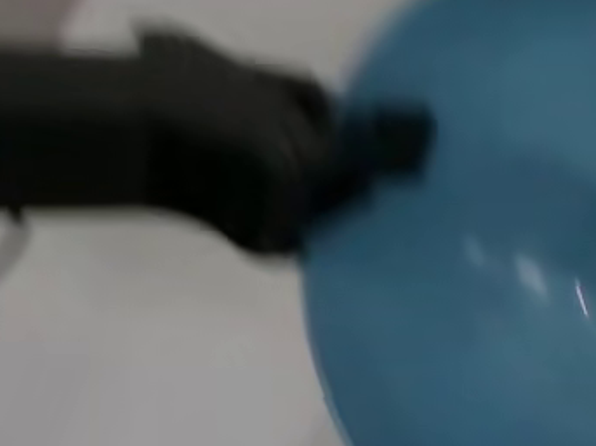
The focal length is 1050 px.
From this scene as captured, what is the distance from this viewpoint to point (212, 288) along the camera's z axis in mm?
517

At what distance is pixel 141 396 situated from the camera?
0.517 metres

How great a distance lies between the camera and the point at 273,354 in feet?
1.539

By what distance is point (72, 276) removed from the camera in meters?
0.608

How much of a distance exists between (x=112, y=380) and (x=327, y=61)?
198mm

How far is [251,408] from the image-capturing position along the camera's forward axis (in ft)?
1.520

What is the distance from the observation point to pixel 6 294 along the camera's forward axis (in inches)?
25.67

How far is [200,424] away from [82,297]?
0.144m

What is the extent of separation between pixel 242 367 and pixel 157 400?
5.6cm

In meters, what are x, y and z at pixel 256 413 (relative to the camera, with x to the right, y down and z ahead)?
(-0.018, 0.083, 0.459)

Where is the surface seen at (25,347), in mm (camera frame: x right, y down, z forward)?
(-160, 73, 608)

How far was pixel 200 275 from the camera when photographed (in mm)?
529

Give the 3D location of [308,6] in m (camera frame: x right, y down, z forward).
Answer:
(0.006, -0.117, 0.567)

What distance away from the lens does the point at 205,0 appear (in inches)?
25.30

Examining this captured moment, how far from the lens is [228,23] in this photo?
615 mm
